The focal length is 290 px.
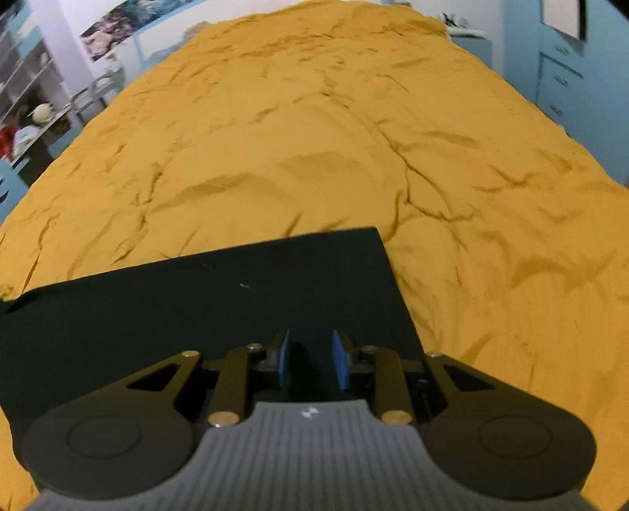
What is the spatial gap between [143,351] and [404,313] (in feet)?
0.57

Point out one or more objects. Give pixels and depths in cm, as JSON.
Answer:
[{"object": "pants", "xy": [196, 306], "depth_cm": 18.8}]

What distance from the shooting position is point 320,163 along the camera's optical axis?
0.978 feet

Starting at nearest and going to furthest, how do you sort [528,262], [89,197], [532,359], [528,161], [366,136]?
[532,359]
[528,262]
[528,161]
[366,136]
[89,197]

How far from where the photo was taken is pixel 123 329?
0.614 feet

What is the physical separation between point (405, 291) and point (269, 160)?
0.751 ft

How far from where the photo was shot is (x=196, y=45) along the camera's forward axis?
0.95 m

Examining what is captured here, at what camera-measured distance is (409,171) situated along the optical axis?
0.878 feet

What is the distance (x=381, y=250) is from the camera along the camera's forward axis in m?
0.19

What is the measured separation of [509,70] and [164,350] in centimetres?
198.4

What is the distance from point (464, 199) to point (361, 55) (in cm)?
58.6

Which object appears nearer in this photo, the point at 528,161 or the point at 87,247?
the point at 528,161

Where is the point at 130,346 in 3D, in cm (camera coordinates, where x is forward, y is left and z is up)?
(17.8, 13.2, -5.8)

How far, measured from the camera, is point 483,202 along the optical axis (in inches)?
8.64

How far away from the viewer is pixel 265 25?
0.90 metres

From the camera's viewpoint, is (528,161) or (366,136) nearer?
(528,161)

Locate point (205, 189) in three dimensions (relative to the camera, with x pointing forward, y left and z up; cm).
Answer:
(33.1, 13.1, 9.0)

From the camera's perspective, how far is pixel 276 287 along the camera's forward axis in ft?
0.60
